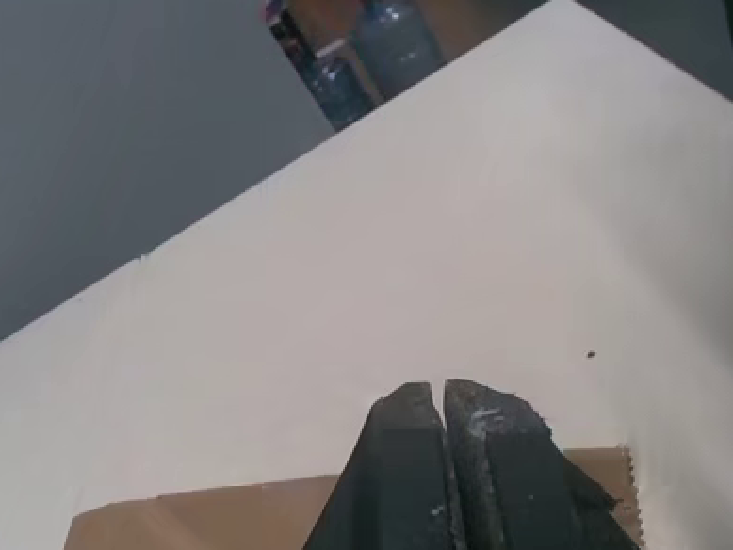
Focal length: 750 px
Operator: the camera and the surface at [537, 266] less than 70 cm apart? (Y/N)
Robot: Y.
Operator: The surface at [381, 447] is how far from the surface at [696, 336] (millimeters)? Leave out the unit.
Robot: 220
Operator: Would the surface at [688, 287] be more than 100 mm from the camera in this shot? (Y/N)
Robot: Y.
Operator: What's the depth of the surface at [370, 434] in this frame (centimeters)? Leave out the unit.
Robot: 7.9
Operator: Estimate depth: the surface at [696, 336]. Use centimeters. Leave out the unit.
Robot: 26.1
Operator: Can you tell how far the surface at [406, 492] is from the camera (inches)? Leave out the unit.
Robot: 2.6
